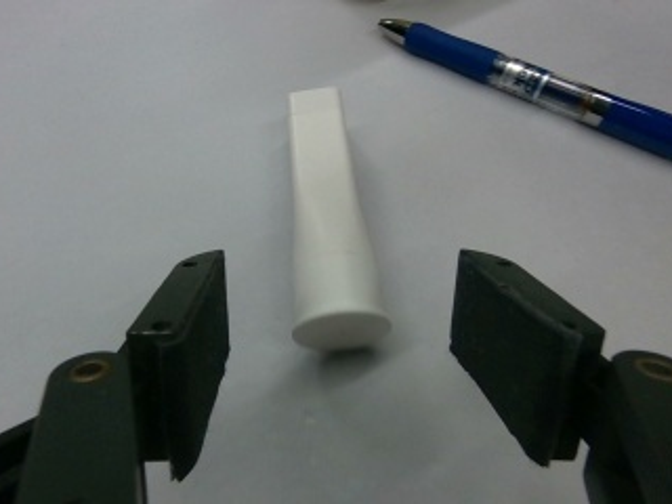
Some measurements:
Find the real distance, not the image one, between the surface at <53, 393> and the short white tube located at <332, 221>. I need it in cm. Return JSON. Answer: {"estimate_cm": 8.6}
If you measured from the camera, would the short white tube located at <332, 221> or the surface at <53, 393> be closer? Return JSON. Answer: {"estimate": "surface at <53, 393>"}
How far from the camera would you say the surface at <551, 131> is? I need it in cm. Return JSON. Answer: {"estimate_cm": 17.4}
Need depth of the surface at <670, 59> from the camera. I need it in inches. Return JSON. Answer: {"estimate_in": 7.4}
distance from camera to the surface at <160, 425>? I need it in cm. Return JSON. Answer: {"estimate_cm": 6.8}
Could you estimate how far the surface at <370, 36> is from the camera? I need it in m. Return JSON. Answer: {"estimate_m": 0.206}
